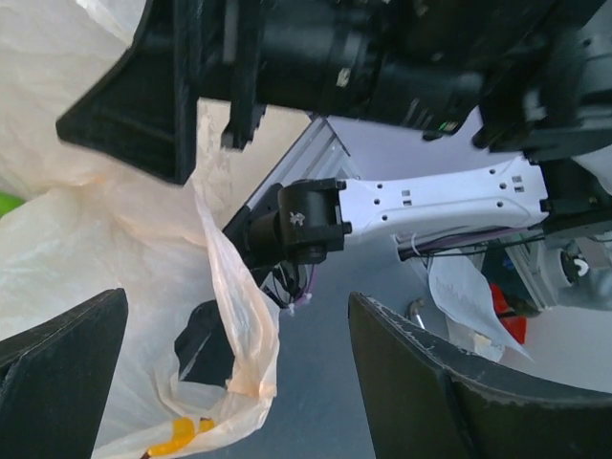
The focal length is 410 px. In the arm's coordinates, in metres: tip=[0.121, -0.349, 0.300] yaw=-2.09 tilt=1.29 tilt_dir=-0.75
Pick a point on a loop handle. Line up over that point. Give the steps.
Loop handle: pixel (242, 316)
Spot straight below the gripper: (41, 353)
Error right in the image ~ 0.062 m
Error up in the image ~ 0.012 m
Image right, in the arm's axes = (cos(yaw), sin(yaw)) = (cos(-2.09), sin(-2.09)) = (-0.496, -0.868)
Image up, in the arm's axes = (-sin(yaw), cos(yaw)) = (0.868, -0.496)
Move = error right * image right + error up * image up = 0.062 * (-0.496, -0.868) + 0.012 * (0.868, -0.496) = (-0.020, -0.060) m
Goal = tip + move = (0.121, -0.349) + (-0.020, -0.060) = (0.101, -0.409) m
Length of the move = sqrt((-0.020)**2 + (-0.060)**2) = 0.063 m
Lined up already (within 0.02 m)? 0.063 >= 0.02, so no
